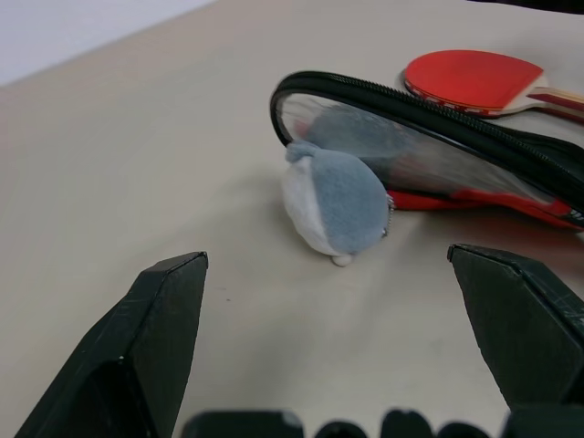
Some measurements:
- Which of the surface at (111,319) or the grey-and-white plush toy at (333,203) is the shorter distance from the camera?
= surface at (111,319)
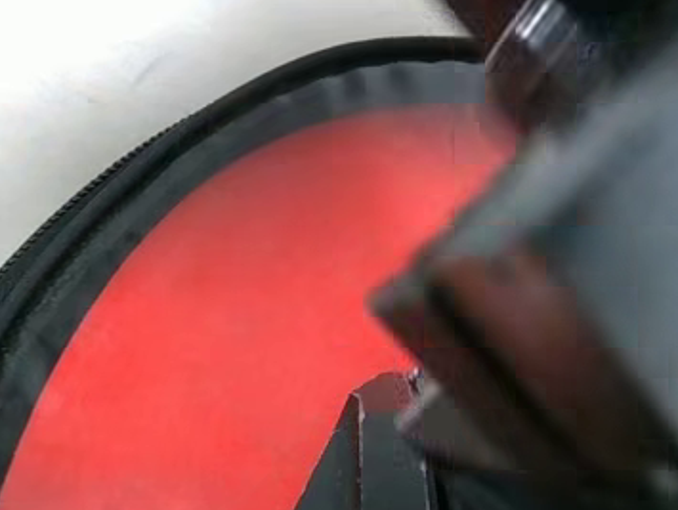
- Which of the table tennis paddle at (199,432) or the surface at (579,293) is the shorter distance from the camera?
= surface at (579,293)
